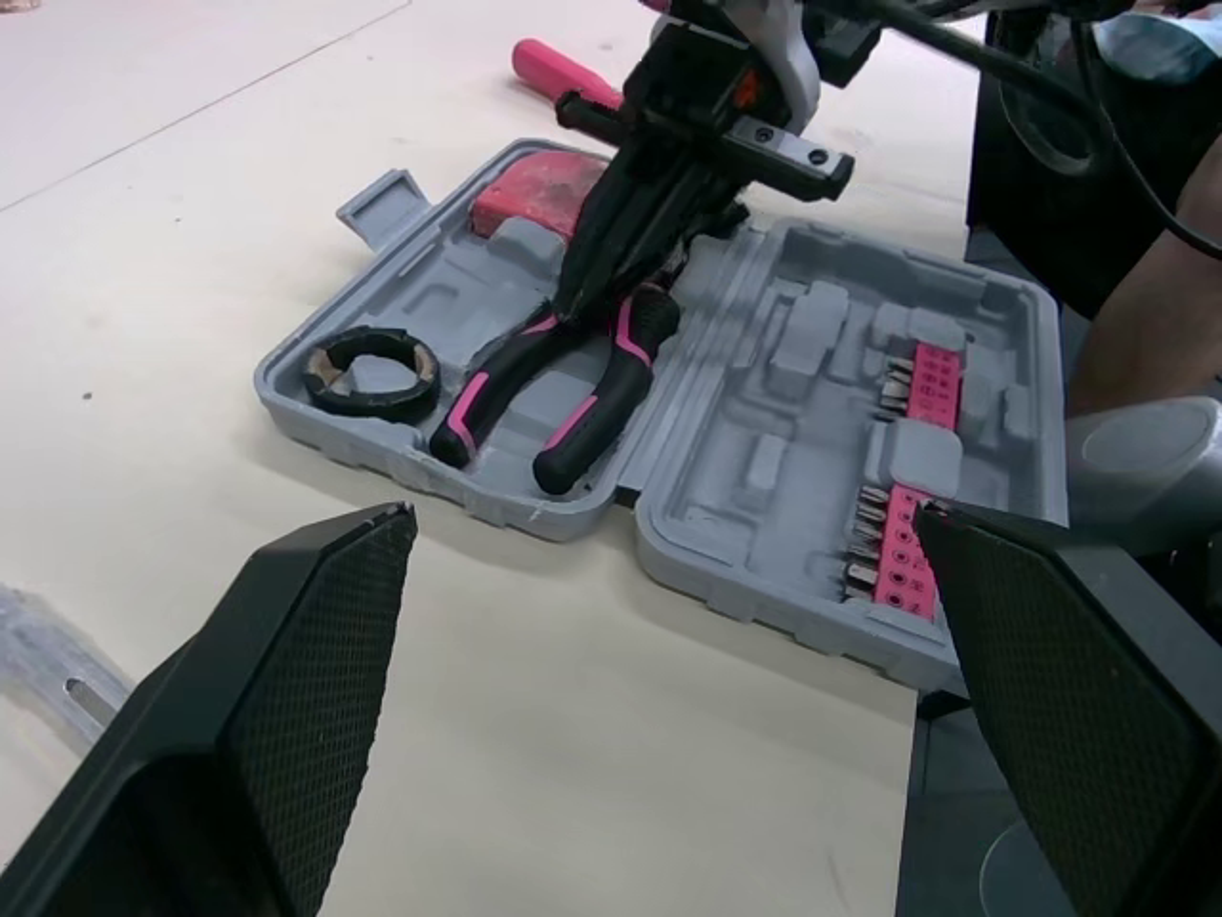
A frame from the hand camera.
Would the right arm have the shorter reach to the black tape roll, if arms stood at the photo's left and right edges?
no
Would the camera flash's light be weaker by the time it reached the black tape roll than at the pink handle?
no
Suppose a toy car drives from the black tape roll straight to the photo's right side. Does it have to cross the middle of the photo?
yes
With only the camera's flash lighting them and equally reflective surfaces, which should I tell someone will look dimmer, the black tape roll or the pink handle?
the pink handle
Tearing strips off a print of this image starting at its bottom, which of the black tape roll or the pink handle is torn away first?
the black tape roll
